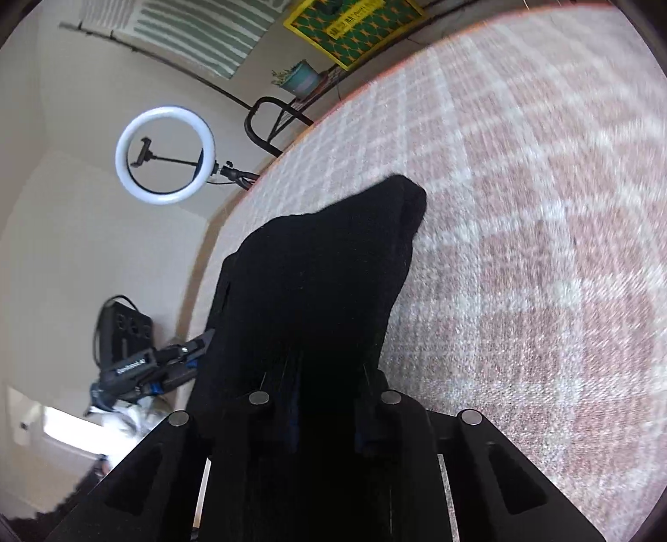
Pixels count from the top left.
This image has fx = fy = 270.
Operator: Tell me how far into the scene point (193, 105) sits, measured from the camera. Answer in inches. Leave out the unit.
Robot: 46.7
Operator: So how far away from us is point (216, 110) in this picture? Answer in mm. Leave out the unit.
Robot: 1231
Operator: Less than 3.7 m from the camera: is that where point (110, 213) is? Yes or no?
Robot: Yes.
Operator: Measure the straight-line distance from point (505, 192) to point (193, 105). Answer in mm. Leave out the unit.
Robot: 1701
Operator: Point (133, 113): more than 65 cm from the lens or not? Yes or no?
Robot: Yes.
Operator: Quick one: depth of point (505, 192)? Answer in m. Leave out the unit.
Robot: 0.106
